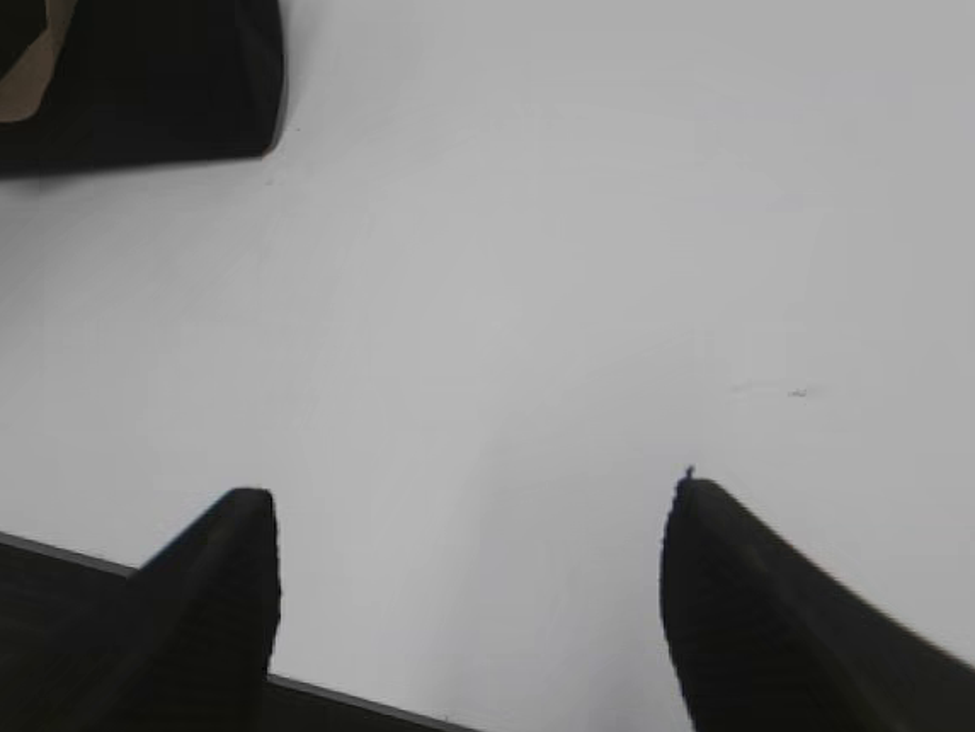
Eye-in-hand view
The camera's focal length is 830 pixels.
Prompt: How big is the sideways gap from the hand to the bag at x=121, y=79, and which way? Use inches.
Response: 6.5 inches left.

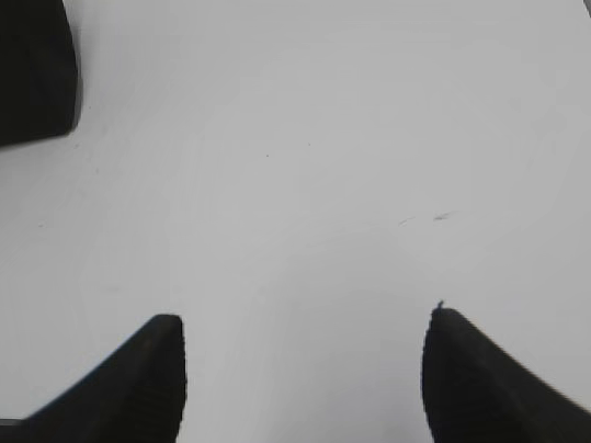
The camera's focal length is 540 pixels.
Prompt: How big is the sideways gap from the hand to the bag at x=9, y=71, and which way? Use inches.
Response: 8.1 inches left.

